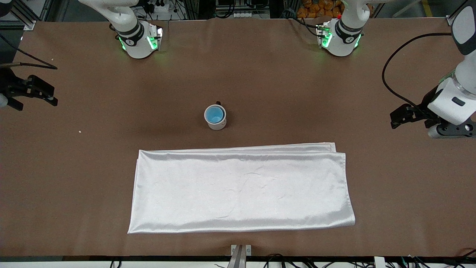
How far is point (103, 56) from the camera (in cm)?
129.4
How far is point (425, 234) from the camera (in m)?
0.962
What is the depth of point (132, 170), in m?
1.075
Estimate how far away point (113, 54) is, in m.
1.287
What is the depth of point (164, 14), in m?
2.265
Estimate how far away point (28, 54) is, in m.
1.313
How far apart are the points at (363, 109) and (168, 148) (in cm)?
92.9
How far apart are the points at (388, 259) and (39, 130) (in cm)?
160.8
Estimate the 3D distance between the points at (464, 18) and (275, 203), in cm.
79.7
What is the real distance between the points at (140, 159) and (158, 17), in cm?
171.5
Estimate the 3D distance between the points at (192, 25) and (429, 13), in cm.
239.3
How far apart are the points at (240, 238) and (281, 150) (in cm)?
40.1
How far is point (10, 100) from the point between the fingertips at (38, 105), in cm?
5.4
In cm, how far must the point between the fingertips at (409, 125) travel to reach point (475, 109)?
21.4
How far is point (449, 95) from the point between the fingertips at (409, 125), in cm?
21.4
